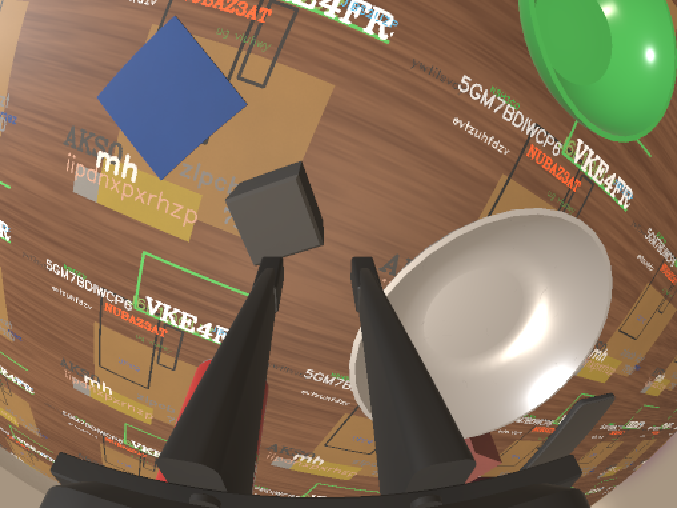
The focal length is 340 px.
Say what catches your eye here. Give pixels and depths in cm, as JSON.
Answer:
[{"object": "phone", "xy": [572, 430], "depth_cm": 28.6}, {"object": "tile", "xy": [169, 98], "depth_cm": 14.2}, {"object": "cube", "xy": [276, 214], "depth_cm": 13.9}, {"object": "bowl", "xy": [500, 314], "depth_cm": 20.6}]

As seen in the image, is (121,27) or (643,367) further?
(643,367)

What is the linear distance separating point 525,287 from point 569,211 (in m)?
0.056

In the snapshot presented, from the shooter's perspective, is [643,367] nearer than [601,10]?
No

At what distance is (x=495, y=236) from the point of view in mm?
172

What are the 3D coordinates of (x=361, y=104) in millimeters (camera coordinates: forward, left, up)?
(152, -12, 70)

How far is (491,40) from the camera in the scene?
13.9cm

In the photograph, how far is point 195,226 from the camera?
0.174 meters

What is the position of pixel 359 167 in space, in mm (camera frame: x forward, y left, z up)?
(166, -10, 42)

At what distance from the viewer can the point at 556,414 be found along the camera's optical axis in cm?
27.8

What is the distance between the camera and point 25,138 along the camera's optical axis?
0.141m

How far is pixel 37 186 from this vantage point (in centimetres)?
15.5

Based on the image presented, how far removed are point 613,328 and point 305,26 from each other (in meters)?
0.326

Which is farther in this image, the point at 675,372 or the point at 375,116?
the point at 675,372

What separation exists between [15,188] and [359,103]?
0.227 m

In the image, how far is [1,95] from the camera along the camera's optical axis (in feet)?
0.411

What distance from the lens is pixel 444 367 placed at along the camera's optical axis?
0.732 ft

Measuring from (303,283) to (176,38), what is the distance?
0.482 ft
